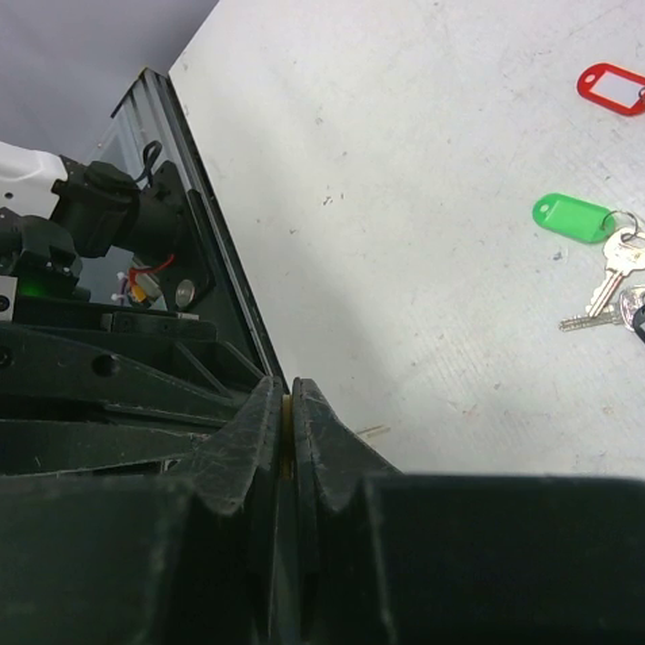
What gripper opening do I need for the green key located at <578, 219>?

~2.2 centimetres

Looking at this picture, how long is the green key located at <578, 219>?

~4.7 centimetres

